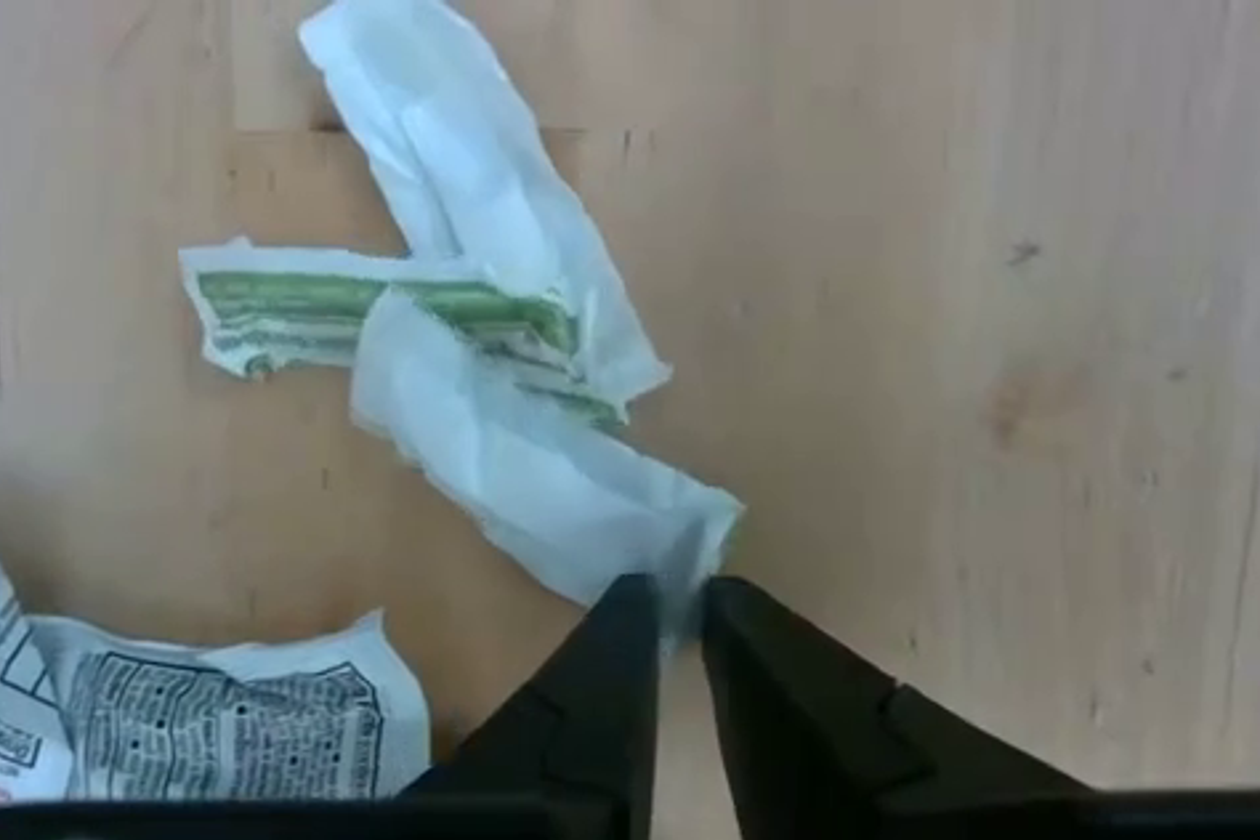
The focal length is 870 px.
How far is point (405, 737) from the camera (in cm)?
10.2
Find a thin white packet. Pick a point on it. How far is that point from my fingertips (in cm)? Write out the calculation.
Where the fingertips would meet: at (703, 622), depth ≈ 10.9 cm
Thin white packet: at (485, 208), depth ≈ 10.2 cm
Forward = object depth - fingertip depth = 10.2 - 10.9 = -0.7 cm
Right of the fingertips ≈ -2.6 cm
Down from the fingertips ≈ -5.0 cm
Total distance = √(forward² + right² + down²) = √((-0.7)² + (-2.6)² + (-5.0)²) = 5.7 cm
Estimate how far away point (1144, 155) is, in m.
0.097
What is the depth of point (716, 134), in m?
0.101
